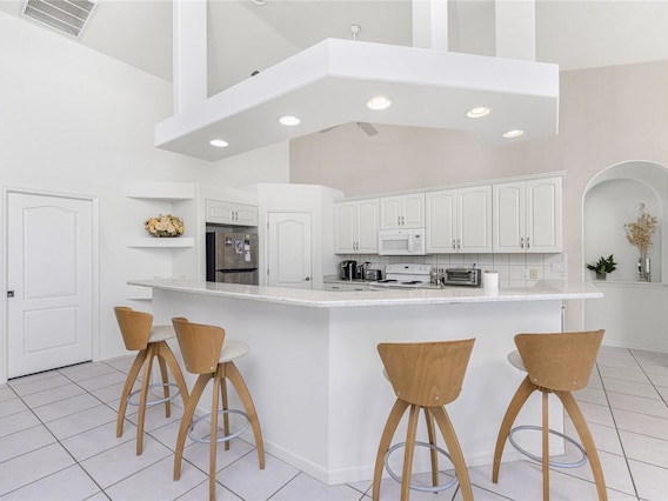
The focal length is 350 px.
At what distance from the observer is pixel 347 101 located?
1.74m

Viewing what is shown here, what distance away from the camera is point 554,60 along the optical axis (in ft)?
12.2

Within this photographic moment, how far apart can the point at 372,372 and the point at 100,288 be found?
3618 mm

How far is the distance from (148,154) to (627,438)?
214 inches

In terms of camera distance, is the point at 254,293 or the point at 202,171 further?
the point at 202,171

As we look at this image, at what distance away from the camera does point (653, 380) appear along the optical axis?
127 inches

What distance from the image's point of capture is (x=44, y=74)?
12.0ft

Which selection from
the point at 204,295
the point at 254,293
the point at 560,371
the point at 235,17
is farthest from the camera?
the point at 235,17

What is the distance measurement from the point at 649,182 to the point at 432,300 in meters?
4.20

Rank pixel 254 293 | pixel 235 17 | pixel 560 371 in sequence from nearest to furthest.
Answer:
pixel 560 371
pixel 254 293
pixel 235 17

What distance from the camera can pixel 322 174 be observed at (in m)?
5.84

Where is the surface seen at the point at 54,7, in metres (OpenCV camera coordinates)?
(-2.65, -2.31, 3.35)

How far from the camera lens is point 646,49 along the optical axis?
3.38 meters

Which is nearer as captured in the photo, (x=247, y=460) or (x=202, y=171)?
(x=247, y=460)

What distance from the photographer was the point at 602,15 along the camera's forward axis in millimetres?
3010

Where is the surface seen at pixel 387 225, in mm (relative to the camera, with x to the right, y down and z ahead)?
(747, -352, 4788)

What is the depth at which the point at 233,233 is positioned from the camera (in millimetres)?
4510

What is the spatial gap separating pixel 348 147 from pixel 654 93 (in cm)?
372

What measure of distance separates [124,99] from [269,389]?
4.04 meters

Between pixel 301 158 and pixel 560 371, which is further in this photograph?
pixel 301 158

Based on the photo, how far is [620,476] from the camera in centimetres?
186

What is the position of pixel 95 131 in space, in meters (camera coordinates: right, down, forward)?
(-2.73, -1.37, 4.03)

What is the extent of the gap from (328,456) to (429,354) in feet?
3.07
